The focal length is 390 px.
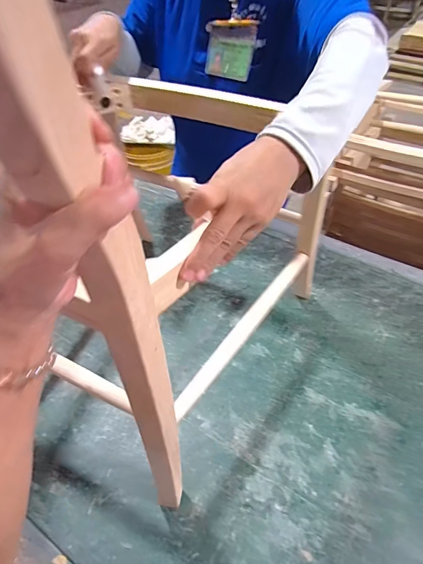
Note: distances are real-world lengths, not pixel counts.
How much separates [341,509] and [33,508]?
455mm

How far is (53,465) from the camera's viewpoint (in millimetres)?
635

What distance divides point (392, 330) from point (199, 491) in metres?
0.483

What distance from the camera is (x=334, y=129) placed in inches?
15.72

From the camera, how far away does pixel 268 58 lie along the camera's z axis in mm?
663

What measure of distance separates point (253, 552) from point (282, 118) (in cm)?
56.0

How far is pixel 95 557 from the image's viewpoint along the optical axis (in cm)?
54.3

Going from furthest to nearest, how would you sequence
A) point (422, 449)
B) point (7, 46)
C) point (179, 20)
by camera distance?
point (179, 20)
point (422, 449)
point (7, 46)

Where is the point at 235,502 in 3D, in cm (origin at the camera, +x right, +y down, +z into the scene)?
(3.7, 33.3, 59.1)

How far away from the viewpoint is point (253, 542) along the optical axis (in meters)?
0.552

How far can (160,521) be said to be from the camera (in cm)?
57.3

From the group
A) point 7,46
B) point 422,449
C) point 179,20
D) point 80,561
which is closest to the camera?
point 7,46

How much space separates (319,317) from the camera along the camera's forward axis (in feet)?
2.733

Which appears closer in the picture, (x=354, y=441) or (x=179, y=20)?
(x=354, y=441)

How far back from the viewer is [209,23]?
0.721m

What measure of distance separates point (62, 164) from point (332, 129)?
0.305 m

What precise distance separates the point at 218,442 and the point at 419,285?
1.846 feet

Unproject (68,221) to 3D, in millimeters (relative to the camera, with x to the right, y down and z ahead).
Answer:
(-73, -31, 200)

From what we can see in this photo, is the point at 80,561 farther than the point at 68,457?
No

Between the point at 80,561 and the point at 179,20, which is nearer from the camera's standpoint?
the point at 80,561

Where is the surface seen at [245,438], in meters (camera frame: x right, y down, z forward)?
(0.057, 0.261, 0.655)

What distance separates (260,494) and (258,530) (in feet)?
0.158

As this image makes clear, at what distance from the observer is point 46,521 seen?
574 millimetres
